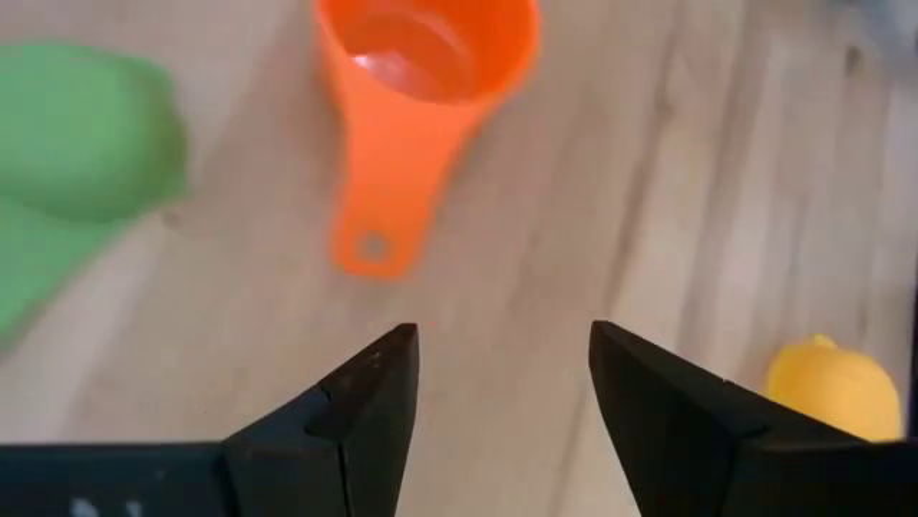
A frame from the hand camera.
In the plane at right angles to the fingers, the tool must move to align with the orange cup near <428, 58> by 2.6 cm to the left and 7.0 cm up.
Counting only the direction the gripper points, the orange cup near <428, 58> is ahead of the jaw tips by 12.7 cm.
